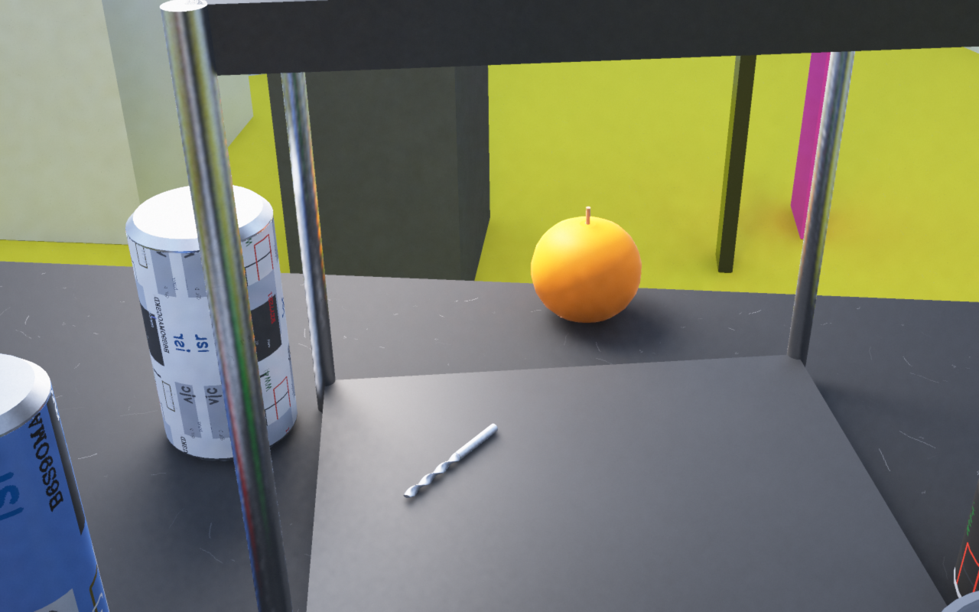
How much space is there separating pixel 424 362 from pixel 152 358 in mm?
154

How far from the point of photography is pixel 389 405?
21.75 inches

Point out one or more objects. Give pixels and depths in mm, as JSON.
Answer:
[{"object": "can", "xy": [190, 325], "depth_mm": 499}]

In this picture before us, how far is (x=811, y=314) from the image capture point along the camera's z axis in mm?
571

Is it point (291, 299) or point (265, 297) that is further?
point (291, 299)

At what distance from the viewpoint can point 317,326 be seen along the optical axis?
0.550 m

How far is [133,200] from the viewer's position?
2618mm

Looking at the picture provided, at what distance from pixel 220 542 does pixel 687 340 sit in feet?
0.936

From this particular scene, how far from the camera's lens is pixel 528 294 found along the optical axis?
0.681 meters

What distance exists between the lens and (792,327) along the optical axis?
0.578 m

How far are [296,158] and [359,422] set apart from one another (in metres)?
0.131

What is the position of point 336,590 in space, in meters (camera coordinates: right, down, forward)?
(-0.061, 0.114, 0.443)

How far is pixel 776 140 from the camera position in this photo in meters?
3.215

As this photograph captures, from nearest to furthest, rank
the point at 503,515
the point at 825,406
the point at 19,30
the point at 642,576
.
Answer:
the point at 642,576
the point at 503,515
the point at 825,406
the point at 19,30

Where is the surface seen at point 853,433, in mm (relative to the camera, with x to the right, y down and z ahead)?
(183, 64, 556)

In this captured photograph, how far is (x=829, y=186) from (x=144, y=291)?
32.6 centimetres

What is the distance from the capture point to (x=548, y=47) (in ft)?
0.868

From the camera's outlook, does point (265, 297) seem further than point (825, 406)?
No
